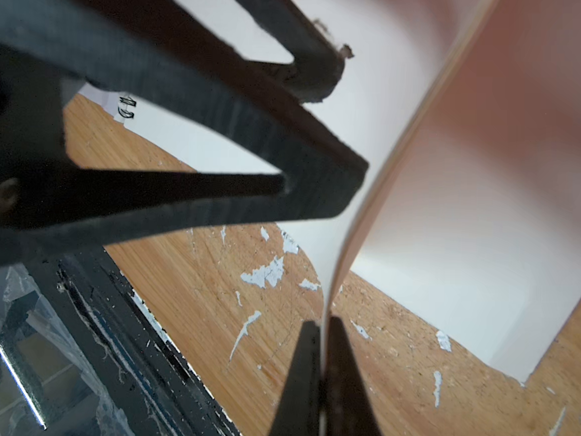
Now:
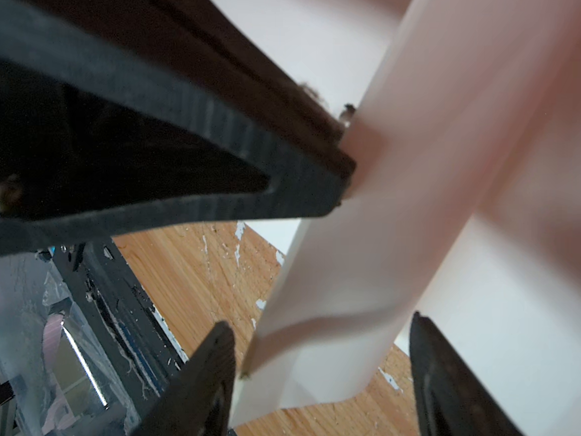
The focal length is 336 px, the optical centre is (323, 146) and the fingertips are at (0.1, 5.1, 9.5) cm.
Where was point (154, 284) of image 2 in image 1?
[135, 268]
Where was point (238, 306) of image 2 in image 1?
[222, 281]
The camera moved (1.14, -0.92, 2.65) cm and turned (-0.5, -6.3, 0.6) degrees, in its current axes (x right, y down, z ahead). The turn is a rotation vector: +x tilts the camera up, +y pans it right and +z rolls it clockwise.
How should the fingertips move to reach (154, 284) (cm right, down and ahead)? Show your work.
Match in image 1: (135, 268)
Lens distortion: small
With the camera's turn undone = (135, 268) rotated by (0.5, 6.3, -0.6) degrees = (183, 260)
Parallax in x = 183 − 154 = 29 px
Pixels from centre = 183 − 323 = -140 px
Depth = (focal length × move right − pixels from centre × move ahead) / parallax = (336 × 1.14 − (-140) × 2.65) / 29 = (383.04 − (-371)) / 29 = 754.04 / 29 = 26.0 cm
Right of the camera ≈ -13.1 cm
Down from the camera ≈ 10.0 cm
From the fingertips = (right, down, depth) − fingertips = (-13.1, 10.0, 26.0) − (0.1, 5.1, 9.5) = (-13.2, 4.9, 16.5) cm
Would the fingertips close on that exact spot? no
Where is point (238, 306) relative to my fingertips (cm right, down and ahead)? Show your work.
Match in image 1: (222, 281)
Lens distortion: small
With the camera's turn undone = (222, 281) rotated by (0.5, 6.3, -0.6) degrees = (263, 275)
Parallax in y = 275 − 306 = -31 px
Pixels from centre = 275 − 146 = 129 px
Depth = (focal length × move down − pixels from centre × move ahead) / parallax = (336 × (-0.92) − 129 × 2.65) / (-31) = (-309.12 − 341.85) / (-31) = -650.97 / (-31) = 21.0 cm
Right of the camera ≈ -5.3 cm
Down from the camera ≈ 9.3 cm
From the fingertips = (right, down, depth) − fingertips = (-5.3, 9.3, 21.0) − (0.1, 5.1, 9.5) = (-5.4, 4.2, 11.5) cm
Would the fingertips close on that exact spot? no
